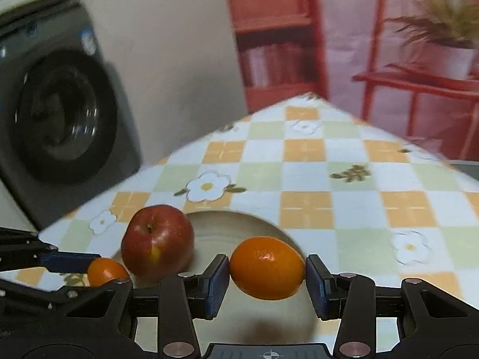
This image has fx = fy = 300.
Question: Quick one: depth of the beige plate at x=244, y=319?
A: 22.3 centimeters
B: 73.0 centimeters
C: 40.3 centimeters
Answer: A

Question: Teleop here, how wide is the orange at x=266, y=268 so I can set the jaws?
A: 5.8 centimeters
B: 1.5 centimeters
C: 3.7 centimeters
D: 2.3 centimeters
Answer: C

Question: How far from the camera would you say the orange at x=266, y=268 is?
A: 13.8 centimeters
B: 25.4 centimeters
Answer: A

